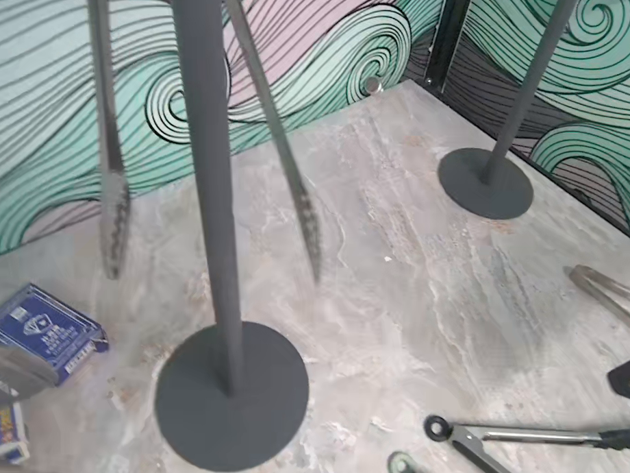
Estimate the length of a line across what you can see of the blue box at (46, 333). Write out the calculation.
Physical size ≈ 9.8 cm
Edges: (1, 305), (87, 359)
Apparent size = √((87 - 1)² + (359 - 305)²) = 102 px
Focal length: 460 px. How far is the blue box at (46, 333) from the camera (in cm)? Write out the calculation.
Distance = focal length · physical size / apparent size = 460 · 9.8 / 102 = 44.2 cm
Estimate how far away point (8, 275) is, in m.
0.481
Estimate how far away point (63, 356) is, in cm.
41.9
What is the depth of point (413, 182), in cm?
65.9
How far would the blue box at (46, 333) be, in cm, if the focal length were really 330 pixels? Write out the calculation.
Distance = focal length · physical size / apparent size = 330 · 9.8 / 102 = 31.7 cm
